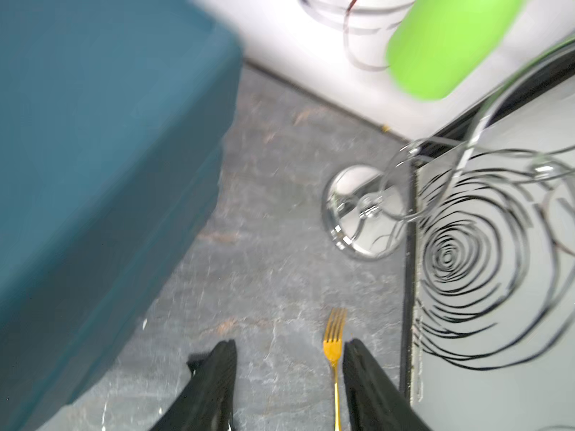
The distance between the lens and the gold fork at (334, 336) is 0.322 m.
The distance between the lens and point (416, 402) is 0.370 m.
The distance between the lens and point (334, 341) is 0.320 m.
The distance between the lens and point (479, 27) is 0.180 m.
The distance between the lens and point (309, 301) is 0.328 m.
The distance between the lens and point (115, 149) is 0.090 m.
